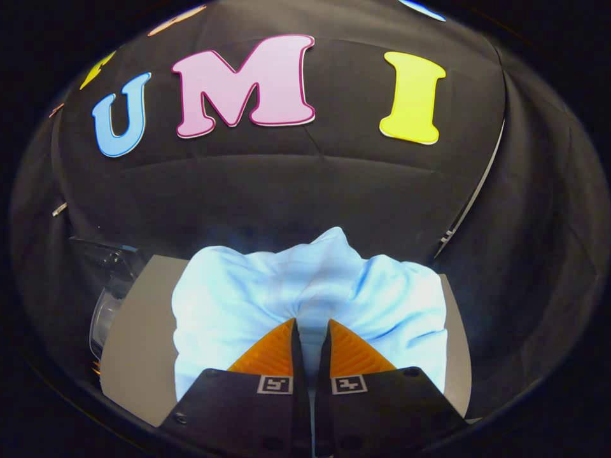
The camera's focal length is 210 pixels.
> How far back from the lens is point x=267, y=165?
18.9 inches
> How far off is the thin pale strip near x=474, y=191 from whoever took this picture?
18.3 inches
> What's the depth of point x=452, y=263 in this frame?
23.7 inches
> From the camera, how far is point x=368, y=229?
23.2 inches
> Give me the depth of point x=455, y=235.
23.0 inches
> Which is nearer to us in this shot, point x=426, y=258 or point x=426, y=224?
point x=426, y=224
